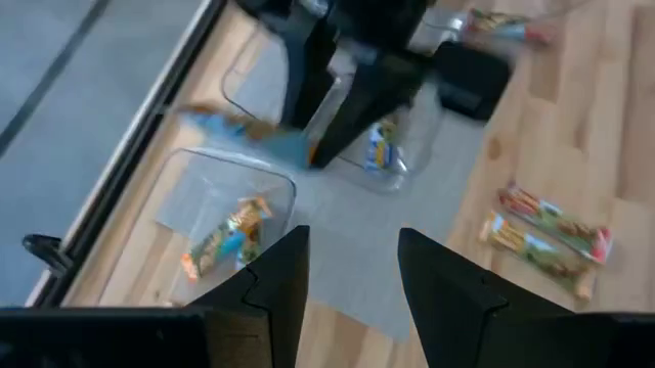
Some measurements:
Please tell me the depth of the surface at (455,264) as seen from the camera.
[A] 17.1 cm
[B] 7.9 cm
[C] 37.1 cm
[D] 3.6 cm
[B] 7.9 cm
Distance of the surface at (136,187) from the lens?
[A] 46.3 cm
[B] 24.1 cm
[A] 46.3 cm
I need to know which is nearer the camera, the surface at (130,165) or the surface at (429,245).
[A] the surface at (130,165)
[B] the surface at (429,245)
[B] the surface at (429,245)
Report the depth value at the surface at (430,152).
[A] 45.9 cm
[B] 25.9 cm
[A] 45.9 cm
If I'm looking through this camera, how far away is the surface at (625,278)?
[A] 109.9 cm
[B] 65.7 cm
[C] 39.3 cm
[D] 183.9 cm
[C] 39.3 cm
